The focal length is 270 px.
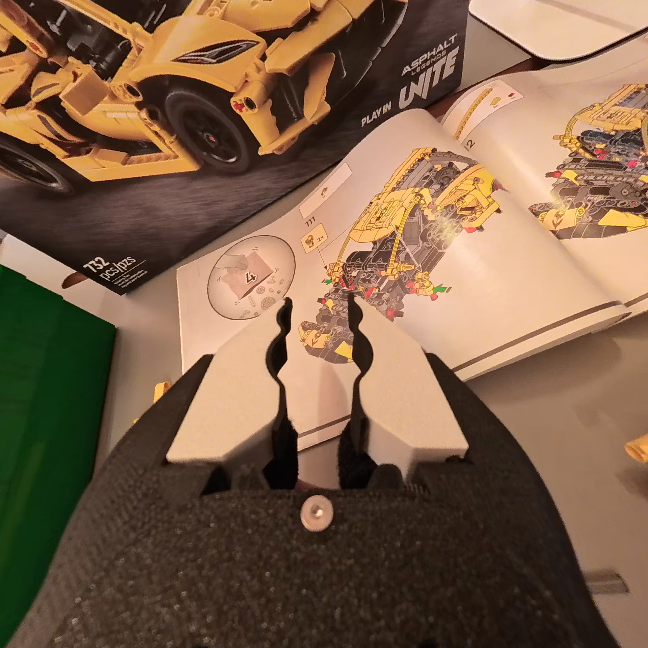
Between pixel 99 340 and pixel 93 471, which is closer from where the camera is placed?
pixel 93 471

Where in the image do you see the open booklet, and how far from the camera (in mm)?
(438, 252), 160 mm

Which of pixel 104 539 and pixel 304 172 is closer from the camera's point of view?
pixel 104 539

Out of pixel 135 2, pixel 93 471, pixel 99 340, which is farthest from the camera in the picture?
pixel 99 340

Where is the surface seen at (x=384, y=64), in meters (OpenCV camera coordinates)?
(0.047, -0.201, 0.211)

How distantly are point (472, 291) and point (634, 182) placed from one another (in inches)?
4.30

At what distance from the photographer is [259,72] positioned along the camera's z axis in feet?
0.61

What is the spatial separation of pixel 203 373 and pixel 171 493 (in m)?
0.04

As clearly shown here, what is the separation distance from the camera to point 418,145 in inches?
7.40

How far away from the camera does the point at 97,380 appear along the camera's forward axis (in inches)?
9.06

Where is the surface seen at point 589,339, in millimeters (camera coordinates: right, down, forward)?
(146, 9, 149)

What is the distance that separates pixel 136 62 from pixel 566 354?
0.30 m

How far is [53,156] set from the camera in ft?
0.58

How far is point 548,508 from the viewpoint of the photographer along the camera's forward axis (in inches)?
2.13

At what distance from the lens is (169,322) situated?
247 mm

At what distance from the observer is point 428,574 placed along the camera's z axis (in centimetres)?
4.3

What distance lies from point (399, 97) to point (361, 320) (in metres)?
0.23

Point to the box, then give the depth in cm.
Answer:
(217, 115), 19.4 cm

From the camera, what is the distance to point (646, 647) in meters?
0.10
